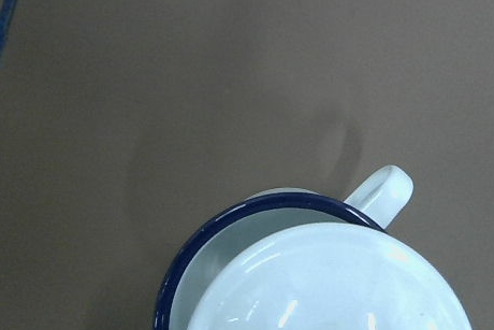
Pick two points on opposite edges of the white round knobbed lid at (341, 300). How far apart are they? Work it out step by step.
Physical span ≈ 9.2 cm
Edge pixels: (201, 300), (458, 300)
Span in pixels = 458 - 201 = 257 px
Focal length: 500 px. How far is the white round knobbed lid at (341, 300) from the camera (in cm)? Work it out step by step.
Distance from the camera = focal length * physical span / span in pixels = 500 * 9.2 / 257 = 17.9 cm
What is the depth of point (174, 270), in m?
0.225
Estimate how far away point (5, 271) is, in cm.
29.9
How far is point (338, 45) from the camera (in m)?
0.311
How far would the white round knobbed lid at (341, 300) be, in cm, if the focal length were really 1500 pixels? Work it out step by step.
Distance from the camera = focal length * physical span / span in pixels = 1500 * 9.2 / 257 = 53.7 cm
